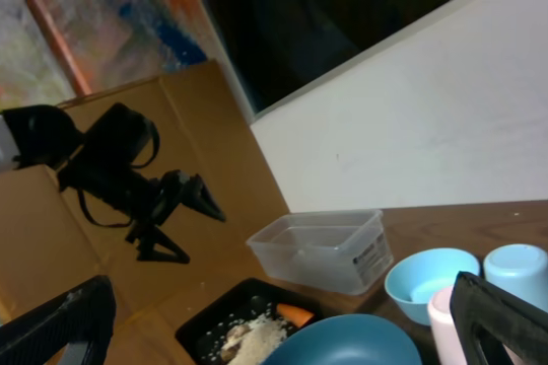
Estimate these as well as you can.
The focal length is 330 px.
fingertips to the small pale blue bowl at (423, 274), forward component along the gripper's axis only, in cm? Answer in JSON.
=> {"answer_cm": 30}
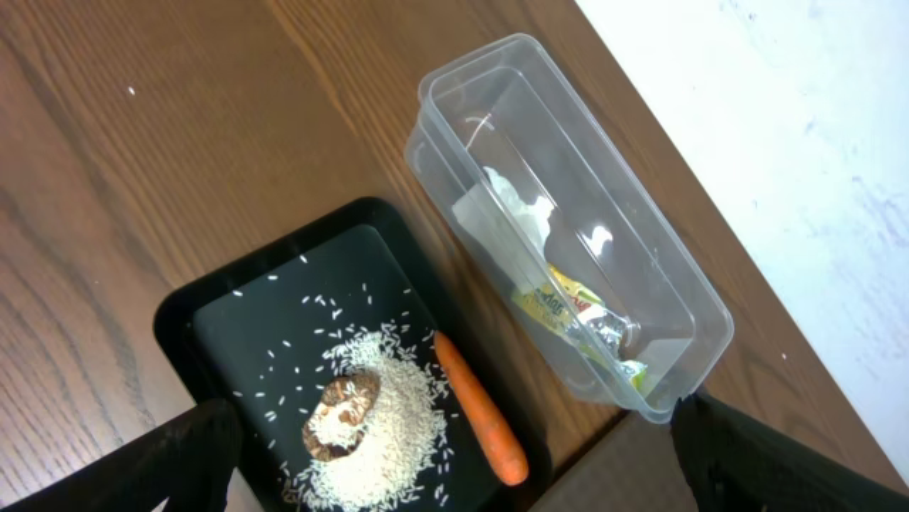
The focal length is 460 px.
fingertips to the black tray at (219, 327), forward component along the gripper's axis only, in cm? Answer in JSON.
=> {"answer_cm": 21}
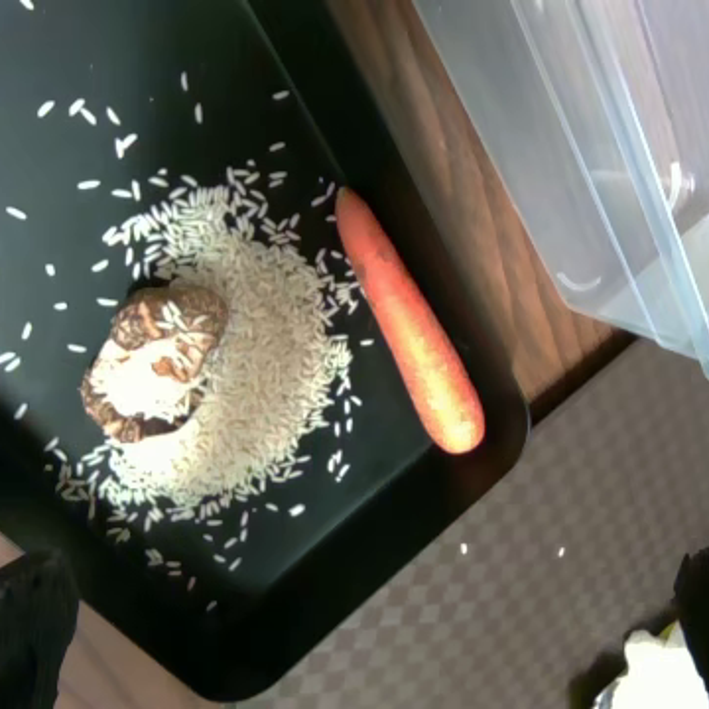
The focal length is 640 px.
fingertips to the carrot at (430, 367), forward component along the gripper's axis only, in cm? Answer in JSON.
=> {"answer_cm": 19}
